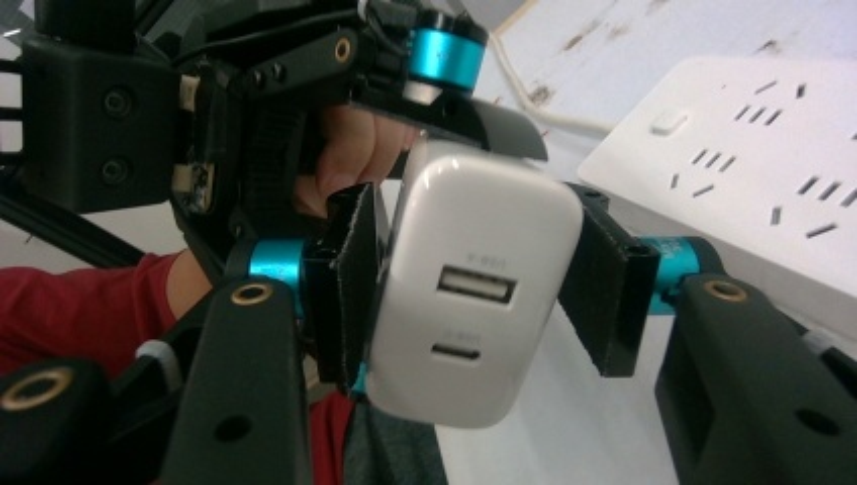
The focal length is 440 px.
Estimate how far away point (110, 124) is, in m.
0.13
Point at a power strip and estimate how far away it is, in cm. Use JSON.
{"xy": [724, 164], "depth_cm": 17.4}
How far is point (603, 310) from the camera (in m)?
0.09
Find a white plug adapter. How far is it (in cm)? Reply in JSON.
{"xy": [490, 217], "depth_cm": 8.2}
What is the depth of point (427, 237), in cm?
8.3
